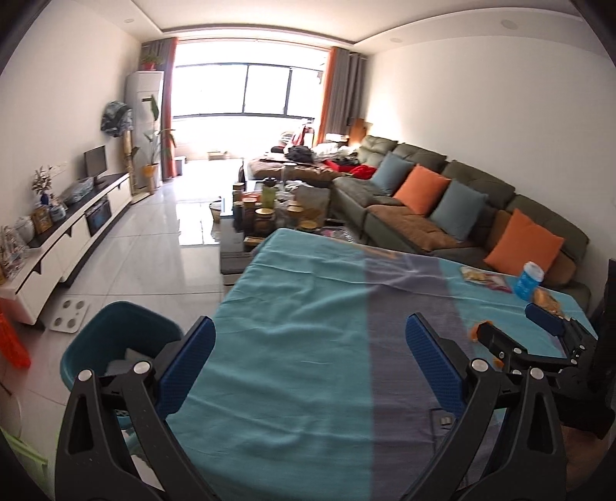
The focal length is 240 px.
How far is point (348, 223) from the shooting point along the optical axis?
7.120 ft

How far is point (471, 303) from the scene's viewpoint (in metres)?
0.353

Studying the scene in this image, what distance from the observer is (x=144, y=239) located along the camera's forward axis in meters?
1.692

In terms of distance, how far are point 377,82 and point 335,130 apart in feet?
3.595

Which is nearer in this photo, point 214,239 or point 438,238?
point 438,238

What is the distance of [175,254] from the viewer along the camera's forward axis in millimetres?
1594

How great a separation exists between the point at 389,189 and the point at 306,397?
7.194 feet

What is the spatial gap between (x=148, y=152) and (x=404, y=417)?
11.709ft

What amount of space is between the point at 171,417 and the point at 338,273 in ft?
1.036

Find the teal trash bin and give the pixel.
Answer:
(116, 343)

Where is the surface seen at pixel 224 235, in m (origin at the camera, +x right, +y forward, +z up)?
(-0.418, 1.100, 0.067)

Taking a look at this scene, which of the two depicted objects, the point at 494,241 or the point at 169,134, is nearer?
the point at 494,241

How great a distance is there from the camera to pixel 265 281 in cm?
34.3

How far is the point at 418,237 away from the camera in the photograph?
4.354ft

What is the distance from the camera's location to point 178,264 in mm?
1498

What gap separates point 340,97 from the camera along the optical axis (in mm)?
3256

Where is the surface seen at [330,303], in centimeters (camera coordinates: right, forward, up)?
(2.7, 32.1, -7.4)

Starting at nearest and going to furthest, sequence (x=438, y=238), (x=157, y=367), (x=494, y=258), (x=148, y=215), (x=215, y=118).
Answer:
(x=157, y=367) → (x=494, y=258) → (x=438, y=238) → (x=148, y=215) → (x=215, y=118)
